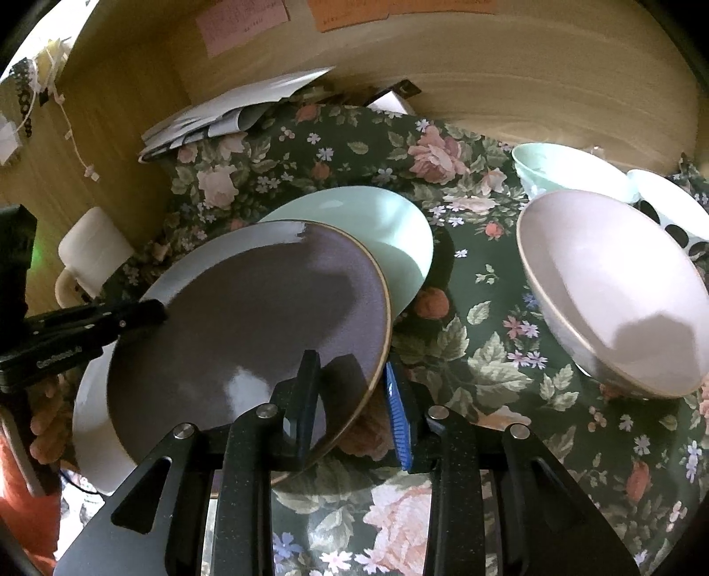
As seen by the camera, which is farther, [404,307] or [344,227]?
[344,227]

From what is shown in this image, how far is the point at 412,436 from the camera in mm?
68

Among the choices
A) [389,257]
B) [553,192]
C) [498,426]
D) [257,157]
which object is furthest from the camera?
[257,157]

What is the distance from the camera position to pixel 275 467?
0.06m

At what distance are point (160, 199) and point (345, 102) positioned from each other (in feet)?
0.97

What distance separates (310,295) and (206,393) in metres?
0.09

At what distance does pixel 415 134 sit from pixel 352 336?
206 mm

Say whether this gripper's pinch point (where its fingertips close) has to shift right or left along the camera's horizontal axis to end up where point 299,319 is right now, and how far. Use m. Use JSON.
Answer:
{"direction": "left", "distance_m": 0.029}

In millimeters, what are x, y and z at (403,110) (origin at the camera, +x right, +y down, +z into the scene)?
(55, -178, 219)

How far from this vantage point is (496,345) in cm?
13.6

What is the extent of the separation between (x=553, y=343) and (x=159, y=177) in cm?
49.5

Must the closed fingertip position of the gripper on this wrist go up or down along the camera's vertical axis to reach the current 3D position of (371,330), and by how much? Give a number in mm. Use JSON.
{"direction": "up", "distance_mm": 19}

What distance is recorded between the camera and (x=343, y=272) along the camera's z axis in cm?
16.4

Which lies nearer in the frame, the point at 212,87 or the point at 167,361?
the point at 167,361

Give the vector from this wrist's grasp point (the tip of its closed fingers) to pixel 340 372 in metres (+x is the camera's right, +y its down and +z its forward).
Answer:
(-0.004, -0.001, -0.009)

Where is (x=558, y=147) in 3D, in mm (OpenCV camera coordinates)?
(249, -173, 215)

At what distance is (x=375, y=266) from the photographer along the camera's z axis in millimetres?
154

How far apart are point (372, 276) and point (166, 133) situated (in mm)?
330

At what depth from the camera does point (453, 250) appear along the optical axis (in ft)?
0.65

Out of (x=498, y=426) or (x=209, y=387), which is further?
(x=209, y=387)

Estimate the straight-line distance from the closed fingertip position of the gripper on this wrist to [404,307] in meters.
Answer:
0.06

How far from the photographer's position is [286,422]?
7.1 centimetres

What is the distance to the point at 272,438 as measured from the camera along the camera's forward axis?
6.8 cm

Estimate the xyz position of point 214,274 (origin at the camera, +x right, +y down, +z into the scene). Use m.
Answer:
(-0.106, -0.015, 0.199)

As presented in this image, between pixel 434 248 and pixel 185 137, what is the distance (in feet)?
0.89

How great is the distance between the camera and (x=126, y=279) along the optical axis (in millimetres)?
238

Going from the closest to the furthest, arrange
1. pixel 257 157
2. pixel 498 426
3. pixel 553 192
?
1. pixel 498 426
2. pixel 553 192
3. pixel 257 157
